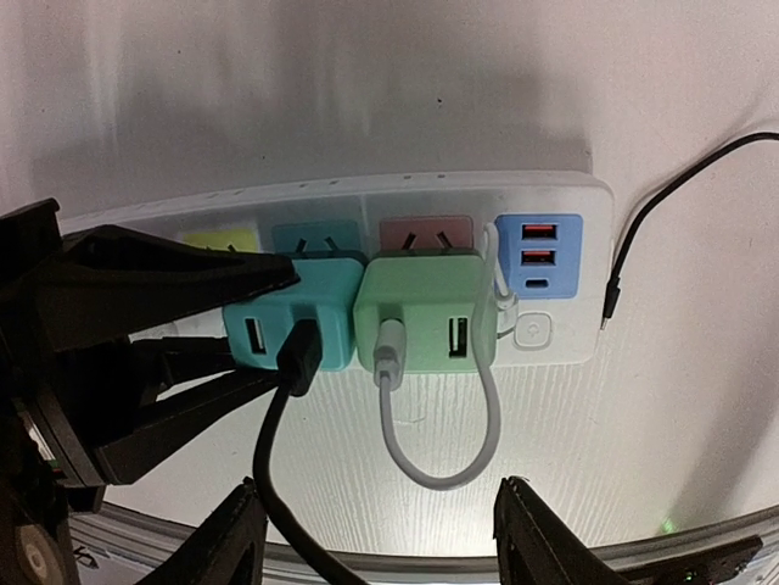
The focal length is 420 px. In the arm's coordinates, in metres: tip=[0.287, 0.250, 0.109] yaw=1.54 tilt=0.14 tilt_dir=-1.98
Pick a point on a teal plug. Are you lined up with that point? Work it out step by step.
Teal plug: at (258, 323)
Where the gripper would land: (408, 308)
Error right in the picture ≈ -0.043 m
Error up in the picture ≈ 0.026 m (measured parallel to the ground, though from here the point appears below the landing spot)
Picture right, in the arm's axes = (cos(yaw), sin(yaw)) = (cos(1.54), sin(1.54)) = (0.031, 1.000)
Picture up, in the arm's axes = (-sin(yaw), cos(yaw)) = (-1.000, 0.031)
Move = error right * picture right + error up * picture up = -0.043 * (0.031, 1.000) + 0.026 * (-1.000, 0.031) = (-0.027, -0.042) m
Goal = tip + move = (0.287, 0.250) + (-0.027, -0.042) = (0.260, 0.208) m
Distance to move = sqrt((-0.027)^2 + (-0.042)^2) = 0.050 m
Lined up (within 0.02 m)? 0.050 >= 0.02, so no
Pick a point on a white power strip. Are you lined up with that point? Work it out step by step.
White power strip: at (544, 329)
Where the gripper would land: (408, 308)
Error right in the picture ≈ 0.058 m
Error up in the picture ≈ 0.007 m (measured parallel to the ground, though from here the point appears below the landing spot)
Picture right, in the arm's axes = (cos(yaw), sin(yaw)) = (cos(1.54), sin(1.54)) = (0.031, 1.000)
Picture up, in the arm's axes = (-sin(yaw), cos(yaw)) = (-1.000, 0.031)
Move = error right * picture right + error up * picture up = 0.058 * (0.031, 1.000) + 0.007 * (-1.000, 0.031) = (-0.005, 0.058) m
Goal = tip + move = (0.287, 0.250) + (-0.005, 0.058) = (0.282, 0.308) m
Distance to move = sqrt((-0.005)^2 + 0.058^2) = 0.058 m
Lined up (within 0.02 m)? 0.058 >= 0.02, so no
